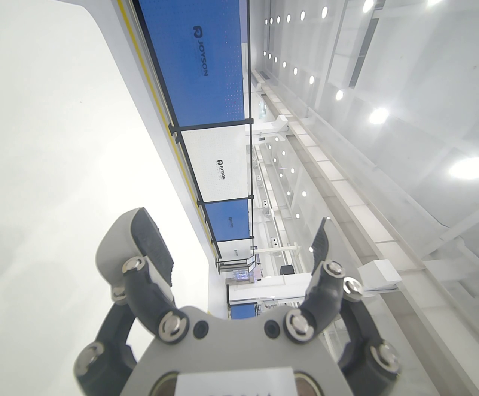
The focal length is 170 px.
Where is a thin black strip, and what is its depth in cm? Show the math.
Pixel: (245, 121)
Endpoints: (173, 129), (253, 120)
Apparent size = √((253 - 173)² + (129 - 120)²) = 81 px
Actual size ≈ 99.1 cm
Depth = focal length × actual size / apparent size = 170 × 99.1 / 81 = 208.0 cm
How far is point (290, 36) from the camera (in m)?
5.37
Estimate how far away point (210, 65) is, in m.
1.75
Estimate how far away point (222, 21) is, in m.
1.51
